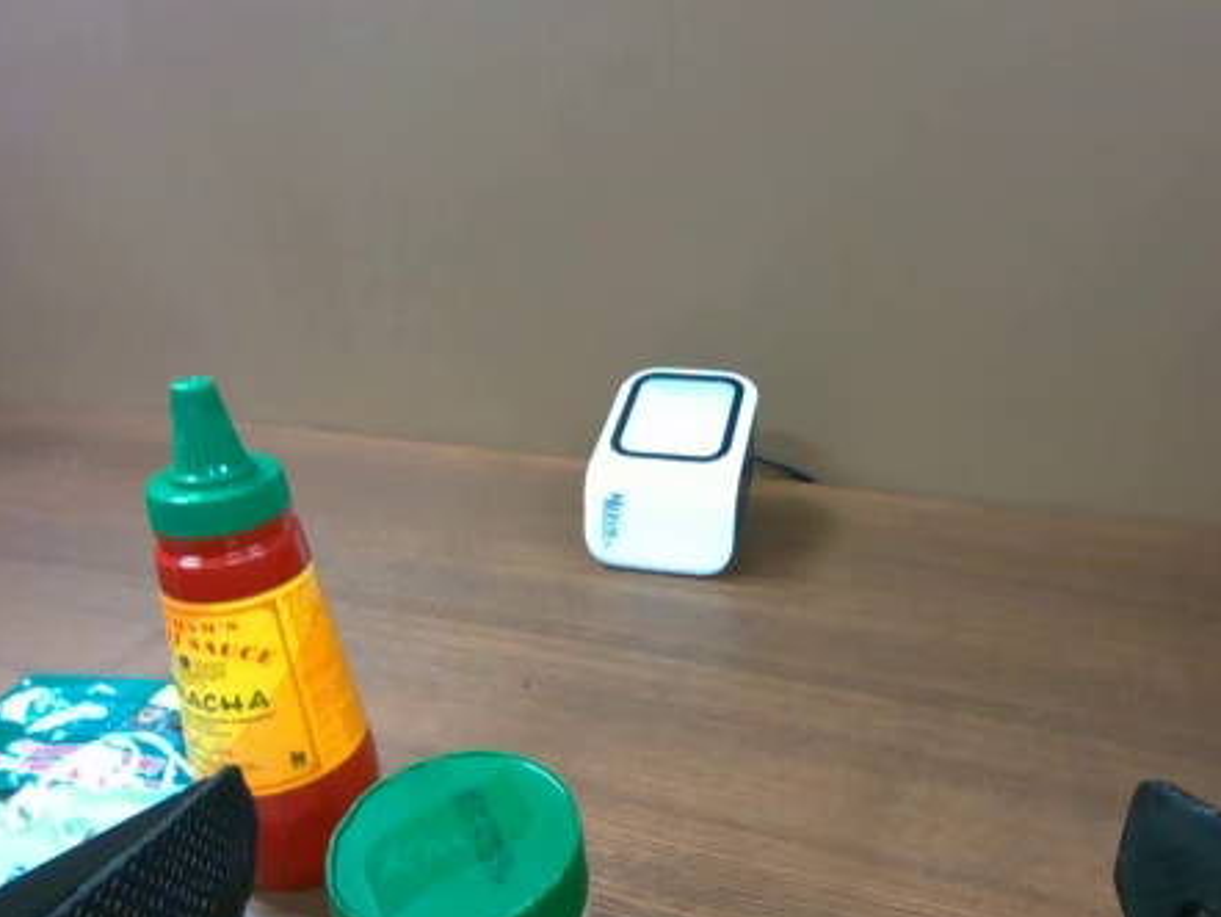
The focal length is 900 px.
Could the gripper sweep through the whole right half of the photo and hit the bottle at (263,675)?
no
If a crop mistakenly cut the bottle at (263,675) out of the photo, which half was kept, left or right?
right
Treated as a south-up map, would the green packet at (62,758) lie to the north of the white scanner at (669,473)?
yes
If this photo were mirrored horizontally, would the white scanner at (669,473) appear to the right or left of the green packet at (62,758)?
left
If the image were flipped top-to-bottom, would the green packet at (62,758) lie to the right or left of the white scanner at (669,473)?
left
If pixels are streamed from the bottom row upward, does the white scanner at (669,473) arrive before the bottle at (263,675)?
no
